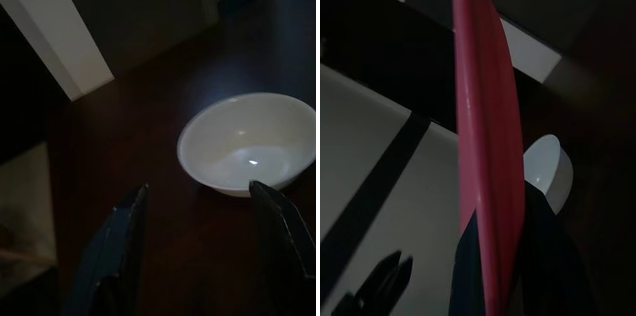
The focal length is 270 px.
Input: what depth is the bowl located at (254, 141) at
(A) 48.8 cm
(B) 30.5 cm
Output: (B) 30.5 cm
Input: what depth is point (264, 197) at
(A) 21.4 cm
(B) 5.9 cm
(C) 9.0 cm
(D) 13.9 cm
Output: (C) 9.0 cm
Input: what depth is point (279, 228) at
(A) 14.7 cm
(B) 7.8 cm
(C) 4.1 cm
(D) 27.7 cm
Output: (B) 7.8 cm
Input: what depth is point (141, 209) at
(A) 9.4 cm
(B) 4.6 cm
Output: (A) 9.4 cm
Input: what depth is point (109, 238) at
(A) 7.5 cm
(B) 12.8 cm
(C) 4.4 cm
(D) 21.7 cm
Output: (A) 7.5 cm
Input: what depth is point (99, 268) at
(A) 6.8 cm
(B) 27.1 cm
(C) 17.1 cm
(D) 10.7 cm
Output: (A) 6.8 cm
Input: Is the distance from the camera to point (247, 80) smaller than the distance from the camera to point (232, 292)?
(A) No
(B) Yes
Output: (A) No
